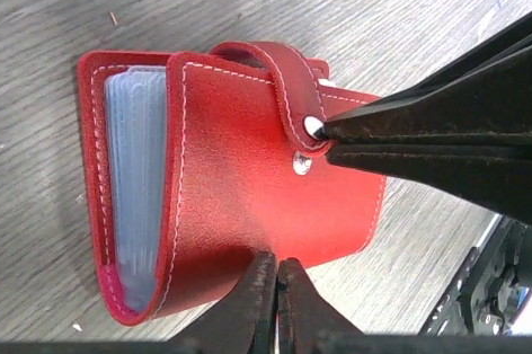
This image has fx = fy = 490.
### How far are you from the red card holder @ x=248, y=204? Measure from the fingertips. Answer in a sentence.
Right now, the red card holder @ x=248, y=204 is 0.8 inches from the gripper tips.

